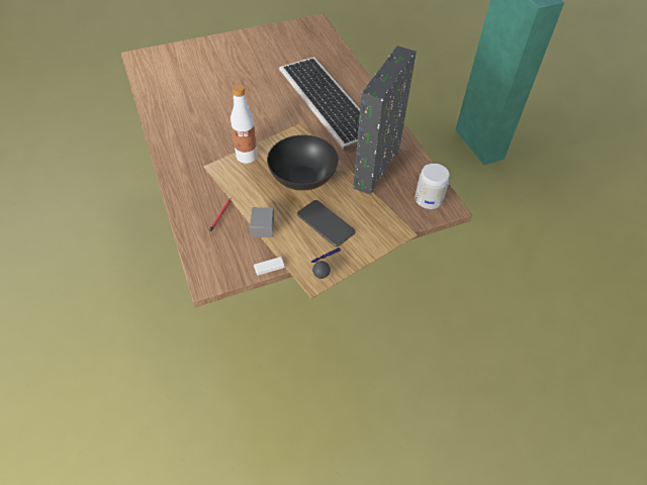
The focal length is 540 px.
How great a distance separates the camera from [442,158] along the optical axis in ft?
9.332

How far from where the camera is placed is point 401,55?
1320 millimetres

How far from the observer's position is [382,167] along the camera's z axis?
1469mm

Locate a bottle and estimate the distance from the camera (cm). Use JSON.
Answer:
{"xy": [243, 127], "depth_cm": 142.7}

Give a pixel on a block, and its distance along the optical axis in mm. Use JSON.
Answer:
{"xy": [269, 266], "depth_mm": 1295}

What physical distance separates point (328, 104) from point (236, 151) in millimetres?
348

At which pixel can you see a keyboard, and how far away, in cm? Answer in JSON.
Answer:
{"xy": [326, 99], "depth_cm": 168.7}

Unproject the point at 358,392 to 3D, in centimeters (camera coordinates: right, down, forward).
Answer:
(13.2, 56.7, 204.9)

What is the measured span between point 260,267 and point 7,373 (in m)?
1.382

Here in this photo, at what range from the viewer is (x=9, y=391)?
6.646ft

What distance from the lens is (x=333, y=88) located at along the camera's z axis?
172.2 centimetres

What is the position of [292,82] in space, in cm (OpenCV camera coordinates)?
(-9.9, -51.5, 174.2)

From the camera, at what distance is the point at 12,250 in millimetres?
2427

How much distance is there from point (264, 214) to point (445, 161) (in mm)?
1707

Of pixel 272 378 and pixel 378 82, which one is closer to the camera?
pixel 378 82

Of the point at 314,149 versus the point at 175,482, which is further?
the point at 175,482

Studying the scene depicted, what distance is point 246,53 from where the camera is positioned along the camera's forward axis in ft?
6.107

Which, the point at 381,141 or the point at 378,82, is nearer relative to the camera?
the point at 378,82

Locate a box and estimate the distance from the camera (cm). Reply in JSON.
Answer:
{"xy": [382, 118], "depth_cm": 127.6}

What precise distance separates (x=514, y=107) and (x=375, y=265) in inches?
39.36

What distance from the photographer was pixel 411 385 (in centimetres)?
207.0
